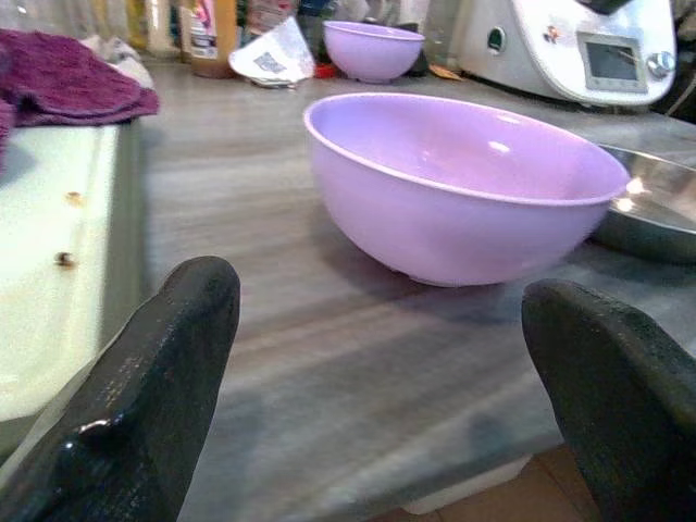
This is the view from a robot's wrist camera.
1. How much distance separates the camera from the point at [438, 346]?
[A] 18 cm [B] 9 cm
A
2. Can you tell how far the point at [214, 232] is from the camera?
[A] 23 cm [B] 107 cm [C] 50 cm [D] 11 cm
A
3. Estimate depth: the point at [524, 65].
[A] 14 cm [B] 63 cm [C] 30 cm [D] 7 cm
B
4. Distance, the point at [438, 346] to the point at [493, 253]?
[A] 4 cm [B] 7 cm [C] 3 cm [D] 12 cm
A
5. Please report the distance between the lens and the point at [493, 253].
[A] 11 cm [B] 16 cm [C] 7 cm
B
6. How far away does the point at [372, 398] sit from the point where this was shot?
[A] 15 cm [B] 9 cm
A
